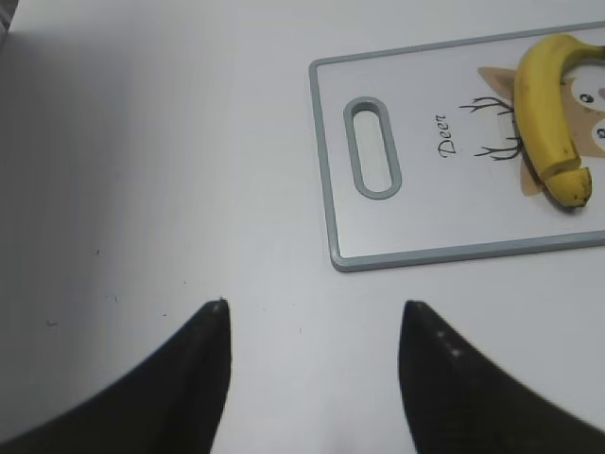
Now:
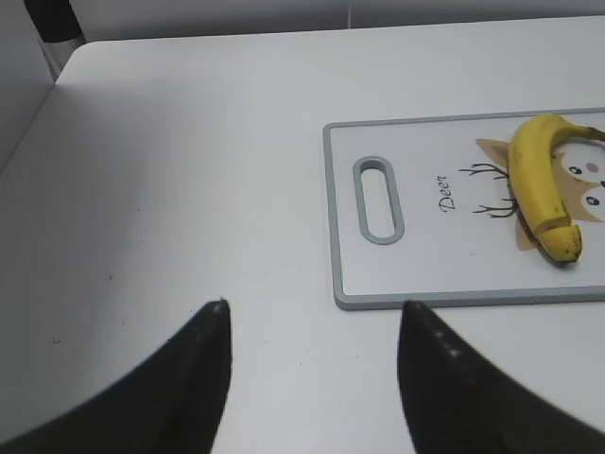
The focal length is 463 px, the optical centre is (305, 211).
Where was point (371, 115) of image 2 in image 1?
[362, 46]
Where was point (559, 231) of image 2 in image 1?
[567, 175]
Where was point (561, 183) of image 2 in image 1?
[570, 116]
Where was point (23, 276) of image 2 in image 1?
[6, 258]
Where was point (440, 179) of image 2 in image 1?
[438, 119]
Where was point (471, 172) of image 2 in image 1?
[472, 108]
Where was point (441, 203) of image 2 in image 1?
[441, 148]
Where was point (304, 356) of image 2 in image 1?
[304, 324]
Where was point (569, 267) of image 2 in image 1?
[577, 211]
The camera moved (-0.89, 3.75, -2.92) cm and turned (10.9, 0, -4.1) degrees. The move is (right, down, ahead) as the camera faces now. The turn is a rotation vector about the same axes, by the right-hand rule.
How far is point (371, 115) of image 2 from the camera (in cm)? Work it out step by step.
Match in image 1: (362, 46)
Lens distortion: small
With the camera's turn undone = (362, 46) rotated by (-10.9, 0, 4.1) degrees = (367, 144)
Parallax in y = 144 - 115 = 29 px
Pixels from centre = 144 - 211 = -67 px
Depth = (focal length · move down - pixels from centre · move ahead) / parallax = (463 · 3.75 - (-67) · (-2.92)) / 29 = (1736.25 - 195.64) / 29 = 1540.61 / 29 = 53.1 cm
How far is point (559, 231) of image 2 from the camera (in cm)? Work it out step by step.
Match in image 1: (567, 175)
Lens distortion: small
With the camera's turn undone = (567, 175) rotated by (-10.9, 0, 4.1) degrees = (568, 282)
Parallax in y = 282 - 231 = 51 px
Pixels from centre = 282 - 211 = 71 px
Depth = (focal length · move down - pixels from centre · move ahead) / parallax = (463 · 3.75 - 71 · (-2.92)) / 51 = (1736.25 - (-207.32)) / 51 = 1943.57 / 51 = 38.1 cm
